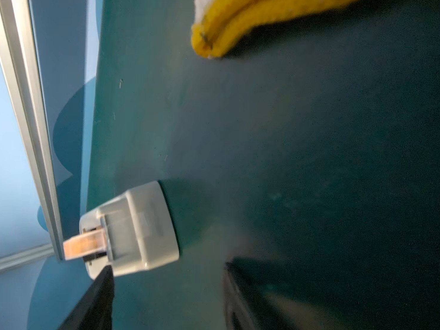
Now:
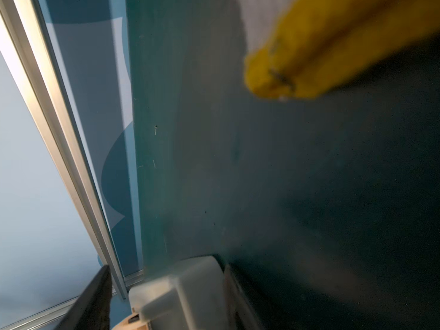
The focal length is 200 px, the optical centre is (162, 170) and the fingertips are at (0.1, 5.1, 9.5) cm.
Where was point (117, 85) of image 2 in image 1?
[84, 41]
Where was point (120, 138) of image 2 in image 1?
[80, 92]
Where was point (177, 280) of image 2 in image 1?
[128, 191]
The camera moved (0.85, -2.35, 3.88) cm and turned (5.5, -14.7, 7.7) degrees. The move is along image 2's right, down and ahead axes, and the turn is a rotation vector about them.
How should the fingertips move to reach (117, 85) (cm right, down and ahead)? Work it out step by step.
Same point in image 1: (84, 41)
Lens distortion: small
Corrected for the turn = (84, 41) rotated by (-5.5, 14.7, -7.7) degrees = (128, 81)
Parallax in x = 128 - 117 = 11 px
Pixels from centre = 128 - 162 = -34 px
Depth = (focal length * move right - pixels from centre * move ahead) / parallax = (200 * 0.85 - (-34) * 3.88) / 11 = (170 - (-131.92)) / 11 = 301.92 / 11 = 27.4 cm
Right of the camera: about -6.2 cm
Down from the camera: about -10.8 cm
Offset = (right, down, depth) - fingertips = (-6.2, -10.8, 27.4) - (0.1, 5.1, 9.5) = (-6.3, -15.9, 17.9) cm
Between the fingers? no
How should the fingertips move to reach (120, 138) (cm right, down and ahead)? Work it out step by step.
Same point in image 1: (80, 92)
Lens distortion: small, but non-square pixels can throw off triangulation
Depth by eye: about 32.6 cm
Right of the camera: about -6.7 cm
Down from the camera: about -4.9 cm
Offset = (right, down, depth) - fingertips = (-6.7, -4.9, 32.6) - (0.1, 5.1, 9.5) = (-6.8, -10.0, 23.1) cm
Between the fingers? no
